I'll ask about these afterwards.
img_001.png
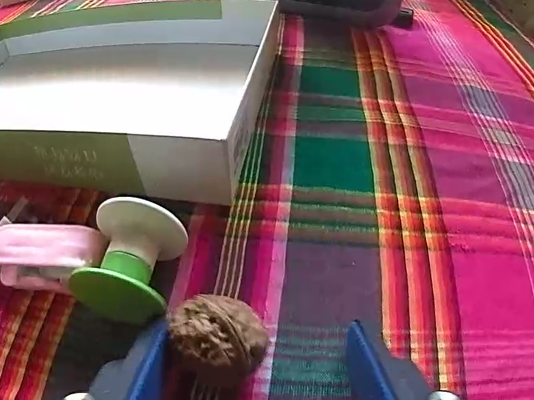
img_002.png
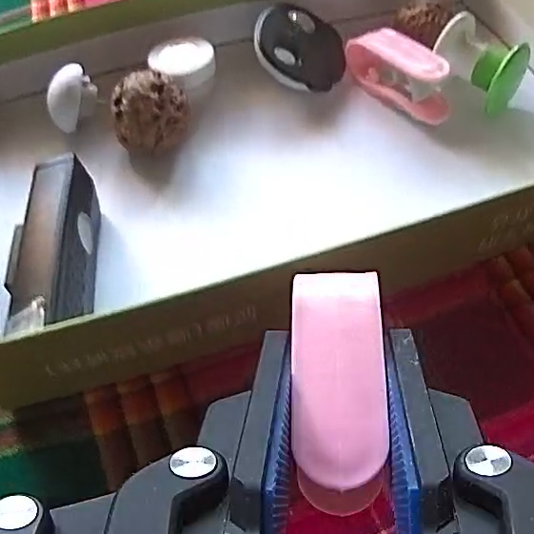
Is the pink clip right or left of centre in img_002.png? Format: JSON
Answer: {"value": "right"}
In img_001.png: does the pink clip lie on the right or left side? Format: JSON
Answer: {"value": "left"}
